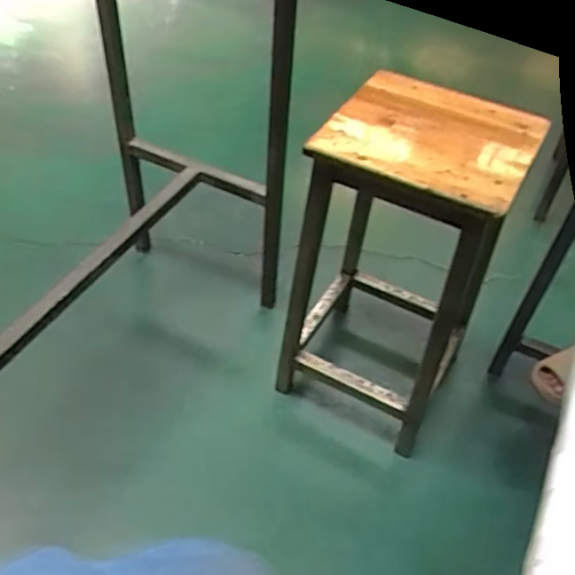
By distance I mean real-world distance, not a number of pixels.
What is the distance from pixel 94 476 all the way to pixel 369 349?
0.709 meters

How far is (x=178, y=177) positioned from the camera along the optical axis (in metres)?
1.403

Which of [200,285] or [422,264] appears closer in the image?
[200,285]

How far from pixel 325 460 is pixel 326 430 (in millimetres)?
79

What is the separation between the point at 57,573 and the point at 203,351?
0.997 metres

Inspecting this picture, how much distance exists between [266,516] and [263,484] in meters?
0.071

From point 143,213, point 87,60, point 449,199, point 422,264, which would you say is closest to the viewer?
point 449,199

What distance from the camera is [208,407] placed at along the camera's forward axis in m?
1.316

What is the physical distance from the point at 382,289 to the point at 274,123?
1.575 ft

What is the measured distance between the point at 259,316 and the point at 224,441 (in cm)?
40.3

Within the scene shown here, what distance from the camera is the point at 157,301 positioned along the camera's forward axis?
1491 millimetres

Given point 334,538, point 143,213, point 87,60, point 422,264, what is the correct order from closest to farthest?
point 334,538
point 143,213
point 422,264
point 87,60

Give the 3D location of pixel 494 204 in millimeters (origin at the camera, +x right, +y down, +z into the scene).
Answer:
(302, -121, 889)

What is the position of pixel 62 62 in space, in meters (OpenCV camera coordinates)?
(-0.975, -0.975, 2.645)

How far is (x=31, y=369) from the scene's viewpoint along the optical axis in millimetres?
1411

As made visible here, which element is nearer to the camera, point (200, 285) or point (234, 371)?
point (234, 371)

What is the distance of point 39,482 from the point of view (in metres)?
1.194

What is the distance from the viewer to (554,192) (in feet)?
6.586

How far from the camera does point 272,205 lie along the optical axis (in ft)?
5.401

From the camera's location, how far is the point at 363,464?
49.08 inches

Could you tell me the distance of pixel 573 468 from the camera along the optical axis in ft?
1.201

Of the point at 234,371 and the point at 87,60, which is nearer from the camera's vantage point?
the point at 234,371

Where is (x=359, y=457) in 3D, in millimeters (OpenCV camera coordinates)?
(149, 351, 1259)
